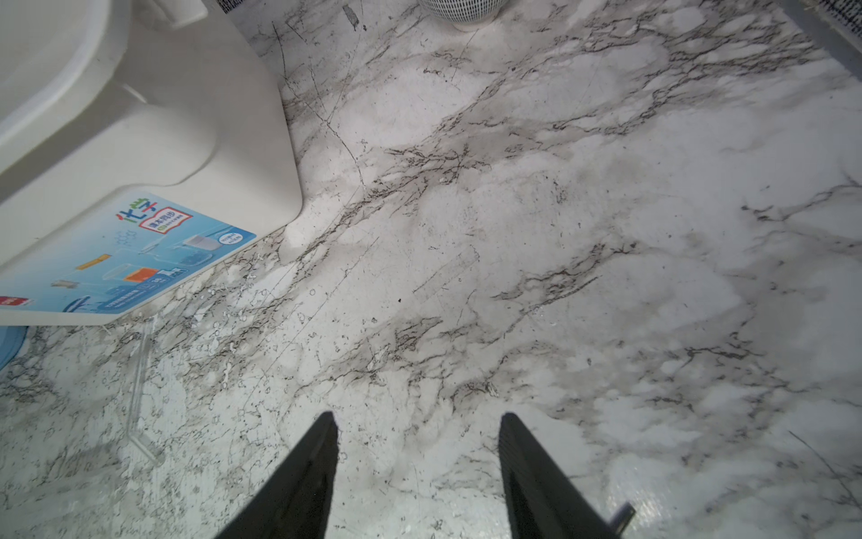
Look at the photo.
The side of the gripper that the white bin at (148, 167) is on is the left.
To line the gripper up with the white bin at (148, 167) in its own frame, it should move 15.7cm to the left and 5.3cm up.
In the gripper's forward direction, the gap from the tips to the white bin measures 12.2cm.
